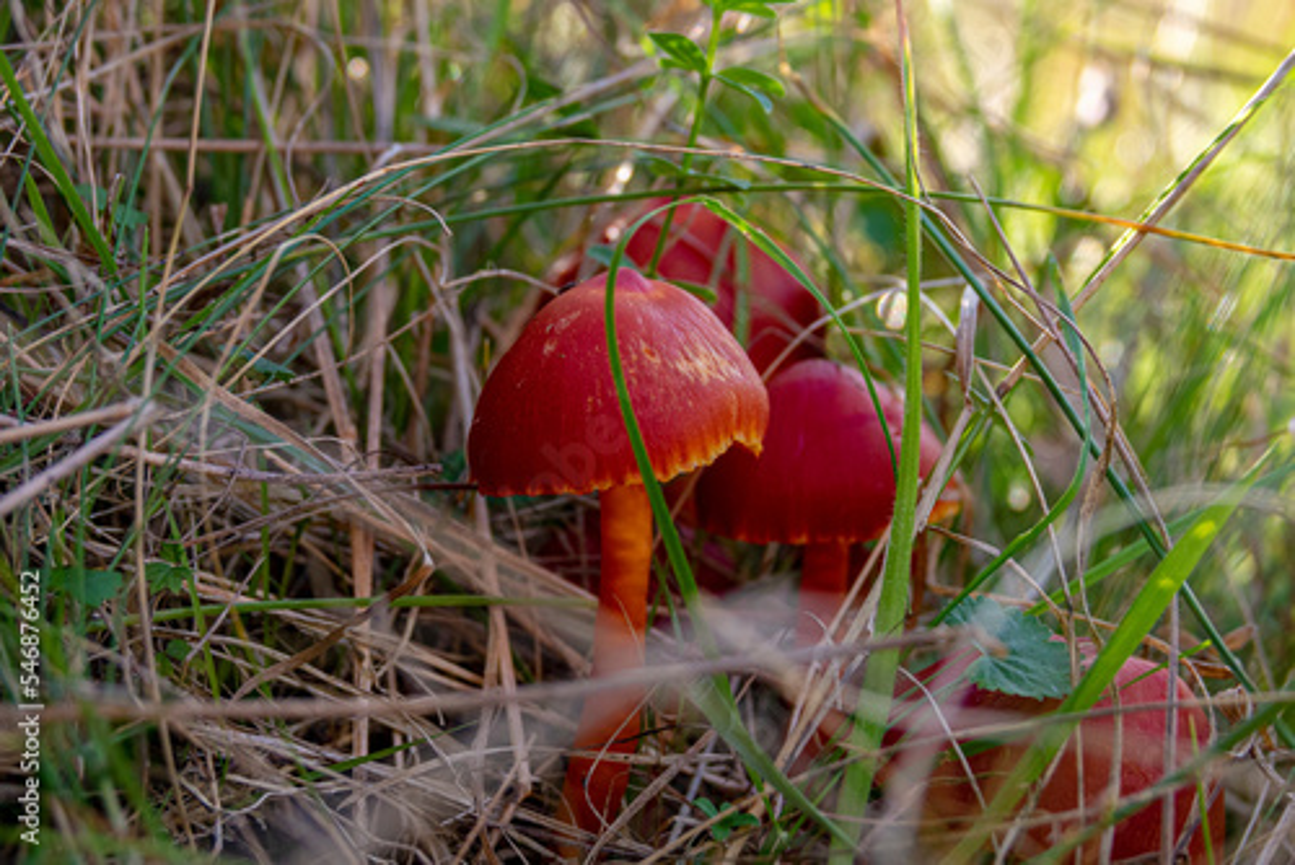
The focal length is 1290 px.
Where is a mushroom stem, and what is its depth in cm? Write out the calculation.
Pixel: (612, 659)
Edges: (571, 853), (635, 485)
Size in pixels = √((635 − 571)² + (853 − 485)²) = 374 px
True size ≈ 5.2 cm
Distance = focal length × true size / size in pixels = 1290 × 5.2 / 374 = 17.9 cm
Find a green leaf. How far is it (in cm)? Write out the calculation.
Pixel: (1021, 656)
Edges: (962, 604), (1065, 695)
Size in pixels = √((1065 − 962)² + (695 − 604)²) = 137 px
True size ≈ 1.7 cm
Distance = focal length × true size / size in pixels = 1290 × 1.7 / 137 = 16.0 cm
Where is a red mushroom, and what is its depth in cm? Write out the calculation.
Pixel: (594, 451)
Edges: (589, 830), (625, 270)
Size in pixels = √((625 − 589)² + (830 − 270)²) = 561 px
True size ≈ 7.1 cm
Distance = focal length × true size / size in pixels = 1290 × 7.1 / 561 = 16.3 cm
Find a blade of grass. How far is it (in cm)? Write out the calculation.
Pixel: (679, 560)
Edges: (617, 244), (840, 840)
Size in pixels = √((840 − 617)² + (840 − 244)²) = 636 px
True size ≈ 7.4 cm
Distance = focal length × true size / size in pixels = 1290 × 7.4 / 636 = 15.0 cm
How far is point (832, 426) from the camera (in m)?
0.194
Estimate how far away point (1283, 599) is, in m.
0.226
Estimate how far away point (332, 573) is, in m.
0.200
